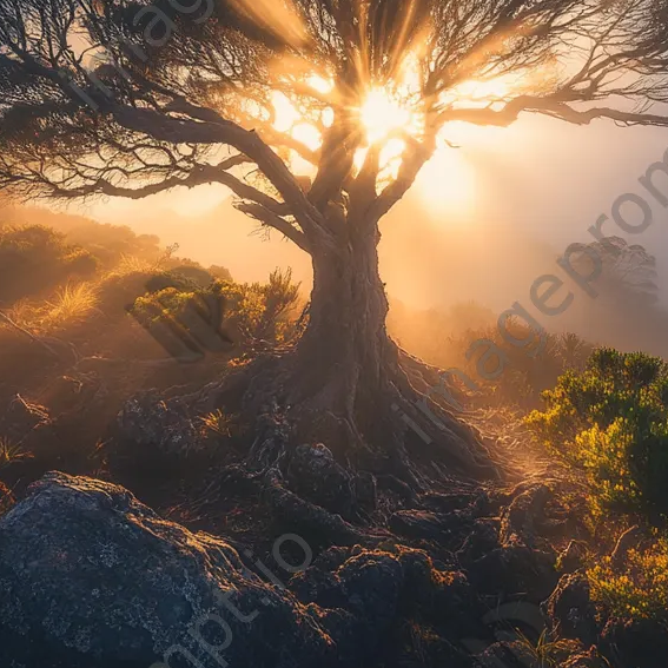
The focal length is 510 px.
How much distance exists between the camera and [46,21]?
611cm

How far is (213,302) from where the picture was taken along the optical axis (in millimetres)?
11143

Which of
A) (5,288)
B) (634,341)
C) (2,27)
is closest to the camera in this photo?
(2,27)

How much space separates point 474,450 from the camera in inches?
351

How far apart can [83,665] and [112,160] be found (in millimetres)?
7273

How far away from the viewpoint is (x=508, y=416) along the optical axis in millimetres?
12078

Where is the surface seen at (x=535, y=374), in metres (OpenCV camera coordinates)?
(5.29, 0.84, 14.29)

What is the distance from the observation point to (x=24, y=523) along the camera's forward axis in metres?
2.89

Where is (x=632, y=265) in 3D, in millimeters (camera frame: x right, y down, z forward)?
(25923, -6539, 45590)

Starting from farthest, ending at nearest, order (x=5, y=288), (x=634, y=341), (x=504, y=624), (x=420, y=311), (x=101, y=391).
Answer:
(x=634, y=341) > (x=420, y=311) > (x=5, y=288) > (x=101, y=391) > (x=504, y=624)

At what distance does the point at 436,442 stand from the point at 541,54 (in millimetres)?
6443

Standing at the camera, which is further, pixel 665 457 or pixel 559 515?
pixel 559 515

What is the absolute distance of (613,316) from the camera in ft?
142

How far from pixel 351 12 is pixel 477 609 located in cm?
699

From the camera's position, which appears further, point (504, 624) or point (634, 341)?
point (634, 341)

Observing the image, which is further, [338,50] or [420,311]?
[420,311]

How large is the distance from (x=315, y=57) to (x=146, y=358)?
6559mm

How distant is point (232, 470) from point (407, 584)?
2650 millimetres

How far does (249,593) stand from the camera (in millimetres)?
3264

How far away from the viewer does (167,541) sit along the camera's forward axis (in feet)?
10.2

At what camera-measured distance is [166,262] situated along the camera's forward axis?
17.5m

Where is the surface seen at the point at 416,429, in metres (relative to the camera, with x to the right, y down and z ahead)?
(1.29, 1.39, 8.78)

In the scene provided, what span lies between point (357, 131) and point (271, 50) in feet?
6.34
